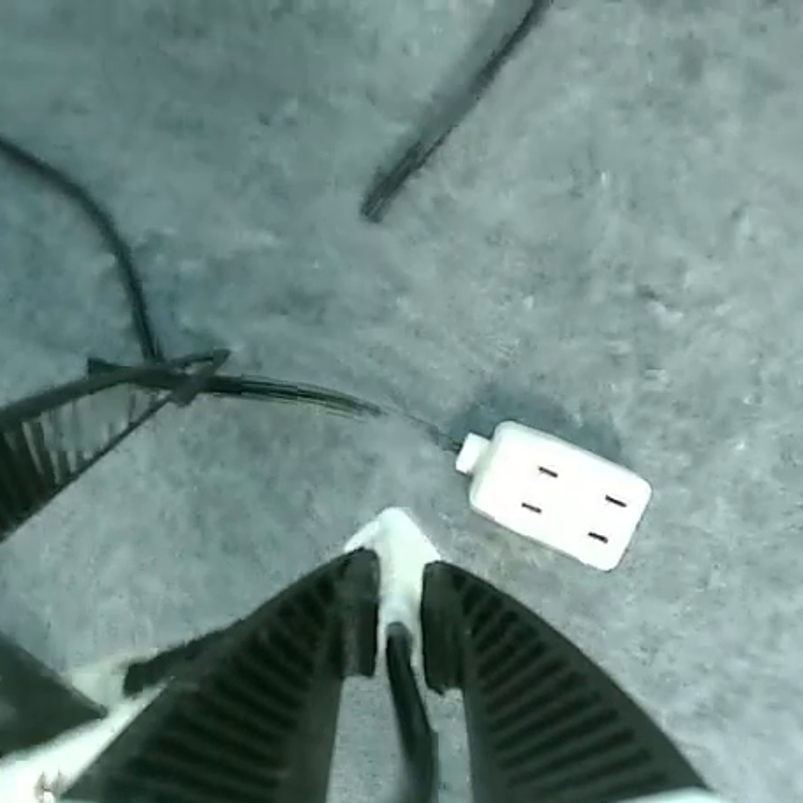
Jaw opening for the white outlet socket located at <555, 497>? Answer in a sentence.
The white outlet socket located at <555, 497> is roughly 30 mm across.
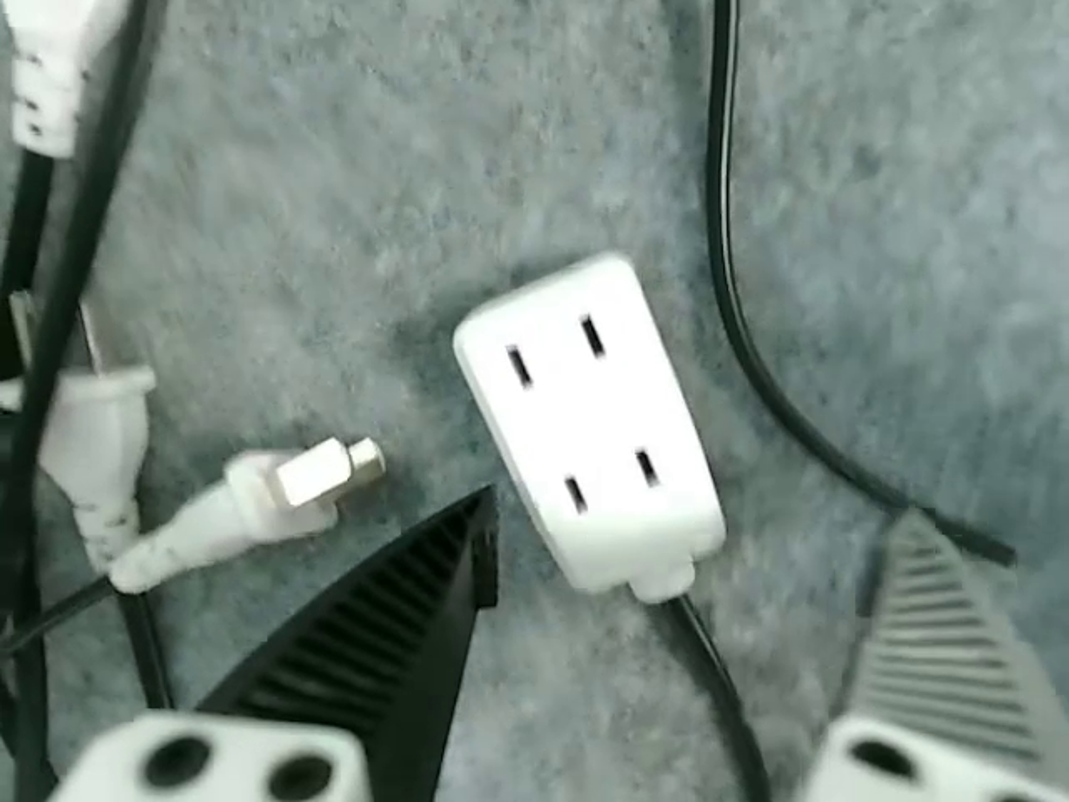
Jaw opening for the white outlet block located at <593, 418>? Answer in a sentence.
The white outlet block located at <593, 418> is roughly 29 mm across.
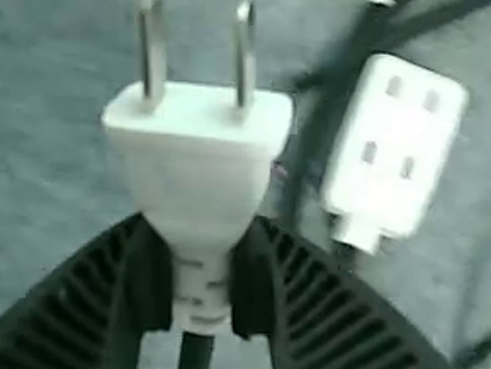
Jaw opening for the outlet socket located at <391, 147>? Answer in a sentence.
The outlet socket located at <391, 147> is roughly 32 mm across.
